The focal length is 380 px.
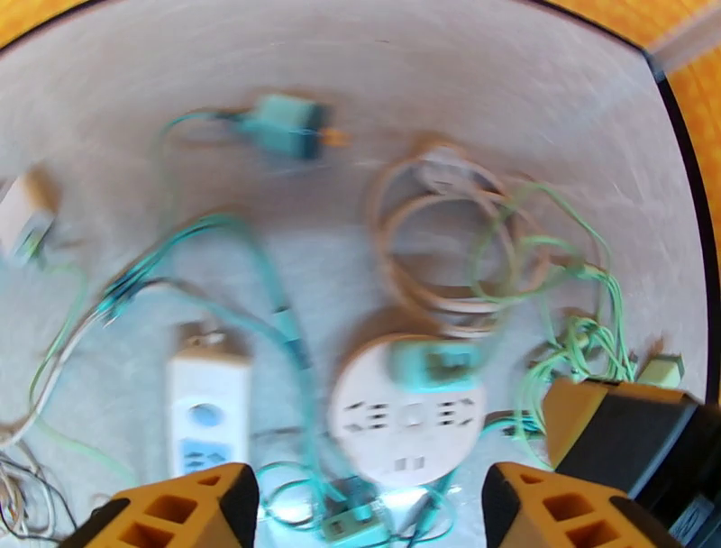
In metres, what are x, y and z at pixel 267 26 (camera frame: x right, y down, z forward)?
(-0.083, -0.226, 0.258)

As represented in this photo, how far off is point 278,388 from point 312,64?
246mm

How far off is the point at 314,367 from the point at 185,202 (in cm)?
14.5

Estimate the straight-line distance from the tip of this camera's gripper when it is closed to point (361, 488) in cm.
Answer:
17.9

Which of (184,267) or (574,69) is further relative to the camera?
(574,69)

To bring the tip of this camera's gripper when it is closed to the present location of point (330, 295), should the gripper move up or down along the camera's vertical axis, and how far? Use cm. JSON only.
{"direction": "up", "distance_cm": 4.4}

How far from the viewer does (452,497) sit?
10.12 inches

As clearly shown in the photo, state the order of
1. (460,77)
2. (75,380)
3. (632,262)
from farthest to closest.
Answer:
(632,262), (460,77), (75,380)

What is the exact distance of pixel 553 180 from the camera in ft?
0.96

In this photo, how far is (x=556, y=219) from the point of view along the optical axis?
0.29m

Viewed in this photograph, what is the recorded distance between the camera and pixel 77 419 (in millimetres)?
210

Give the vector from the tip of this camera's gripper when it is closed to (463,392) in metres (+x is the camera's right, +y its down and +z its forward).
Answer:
(0.062, 0.019, 0.144)

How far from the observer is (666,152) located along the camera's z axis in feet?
1.12

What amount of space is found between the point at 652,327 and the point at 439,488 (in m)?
0.28

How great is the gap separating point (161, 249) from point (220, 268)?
0.150 ft

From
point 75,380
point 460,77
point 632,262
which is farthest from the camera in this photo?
point 632,262

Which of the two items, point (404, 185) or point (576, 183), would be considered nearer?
point (404, 185)

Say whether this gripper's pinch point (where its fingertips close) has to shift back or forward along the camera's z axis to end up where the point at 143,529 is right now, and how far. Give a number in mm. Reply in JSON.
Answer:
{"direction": "back", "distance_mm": 35}

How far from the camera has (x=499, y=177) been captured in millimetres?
284

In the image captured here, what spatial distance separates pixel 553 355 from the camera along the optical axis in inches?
10.59

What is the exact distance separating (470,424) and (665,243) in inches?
12.72

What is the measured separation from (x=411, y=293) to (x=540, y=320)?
11.3cm

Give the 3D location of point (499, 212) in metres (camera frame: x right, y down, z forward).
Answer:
(0.107, -0.060, 0.281)

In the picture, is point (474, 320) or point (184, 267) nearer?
point (184, 267)

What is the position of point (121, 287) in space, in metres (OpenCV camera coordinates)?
(-0.167, -0.001, 0.221)

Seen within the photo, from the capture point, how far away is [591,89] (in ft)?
1.05

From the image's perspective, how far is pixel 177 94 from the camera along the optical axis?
0.792 feet
